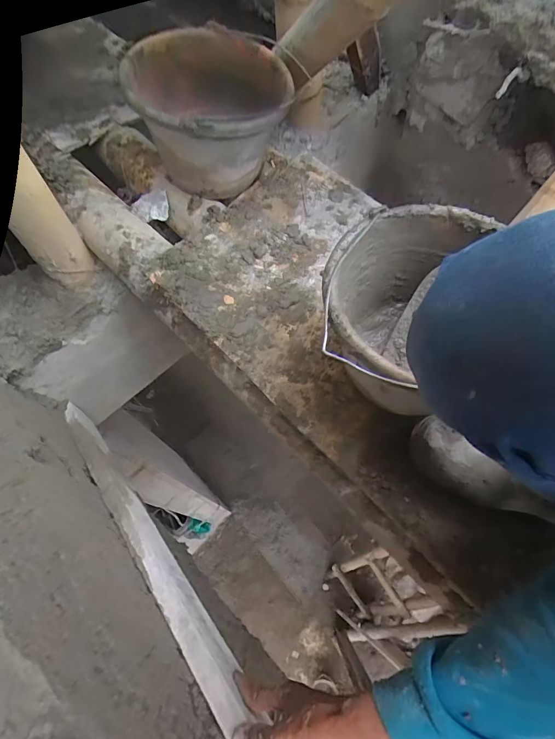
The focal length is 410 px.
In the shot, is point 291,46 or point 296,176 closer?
point 291,46

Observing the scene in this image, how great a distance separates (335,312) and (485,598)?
34.9cm

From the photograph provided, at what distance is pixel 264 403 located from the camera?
565mm

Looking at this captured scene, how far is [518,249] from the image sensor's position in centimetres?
15.9

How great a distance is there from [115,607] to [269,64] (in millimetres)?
711

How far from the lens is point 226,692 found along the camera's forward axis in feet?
1.394

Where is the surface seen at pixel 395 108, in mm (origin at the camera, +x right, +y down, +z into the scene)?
(263, -583, 924)

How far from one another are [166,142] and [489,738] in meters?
0.732

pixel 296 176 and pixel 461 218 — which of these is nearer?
pixel 461 218

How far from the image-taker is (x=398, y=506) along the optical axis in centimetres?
48.8

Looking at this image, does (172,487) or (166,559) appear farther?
(172,487)

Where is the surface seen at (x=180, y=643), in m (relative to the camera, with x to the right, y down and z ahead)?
(-0.110, 0.311, 0.470)

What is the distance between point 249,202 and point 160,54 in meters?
0.238

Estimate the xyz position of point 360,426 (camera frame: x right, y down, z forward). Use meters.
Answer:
(0.106, 0.073, 0.531)

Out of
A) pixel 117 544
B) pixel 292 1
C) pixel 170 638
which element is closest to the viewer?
pixel 170 638

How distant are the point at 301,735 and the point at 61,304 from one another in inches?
27.26

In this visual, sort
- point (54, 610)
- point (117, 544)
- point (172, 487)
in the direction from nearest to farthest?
1. point (54, 610)
2. point (117, 544)
3. point (172, 487)

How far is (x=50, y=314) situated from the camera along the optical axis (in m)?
0.722

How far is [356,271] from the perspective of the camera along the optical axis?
48.5 centimetres

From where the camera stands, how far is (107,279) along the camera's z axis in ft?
2.403

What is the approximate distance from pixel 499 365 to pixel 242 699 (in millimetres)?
453

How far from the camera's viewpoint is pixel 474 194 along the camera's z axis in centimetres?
103.4

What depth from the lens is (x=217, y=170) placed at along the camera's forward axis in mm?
637
